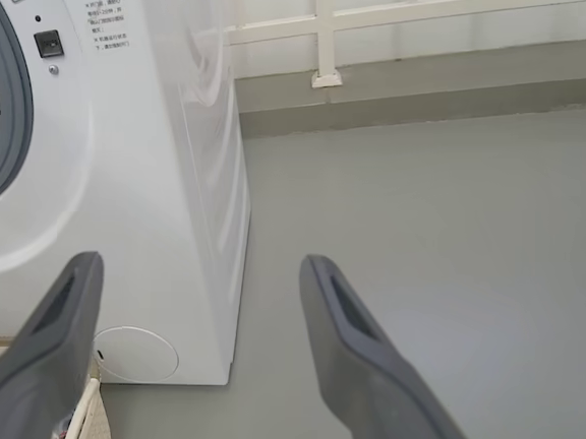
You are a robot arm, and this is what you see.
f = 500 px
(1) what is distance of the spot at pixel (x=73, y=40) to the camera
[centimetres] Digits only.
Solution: 36.3
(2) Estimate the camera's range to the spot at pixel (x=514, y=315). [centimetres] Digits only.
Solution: 69.8
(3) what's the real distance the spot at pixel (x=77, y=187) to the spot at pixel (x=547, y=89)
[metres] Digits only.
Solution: 1.032
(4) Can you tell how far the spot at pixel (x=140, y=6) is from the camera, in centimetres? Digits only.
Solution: 33.8
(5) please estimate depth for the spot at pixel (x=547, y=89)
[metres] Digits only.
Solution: 1.141
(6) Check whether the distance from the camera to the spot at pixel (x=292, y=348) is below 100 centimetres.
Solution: yes
